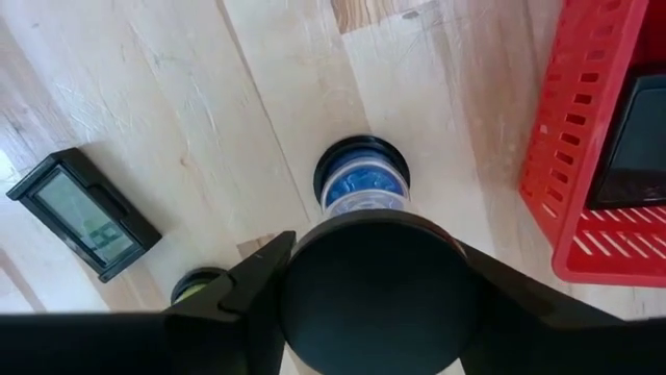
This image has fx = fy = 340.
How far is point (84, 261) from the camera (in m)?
0.174
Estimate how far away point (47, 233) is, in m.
0.183
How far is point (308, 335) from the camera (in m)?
0.074
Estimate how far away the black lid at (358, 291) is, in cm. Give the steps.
Actual size ≈ 4.2 cm
Edge pixels: (282, 291), (479, 291)
Size in pixels = 479 - 282 = 197 px
Distance from the camera = focal length * actual size / size in pixels = 340 * 4.2 / 197 = 7.2 cm
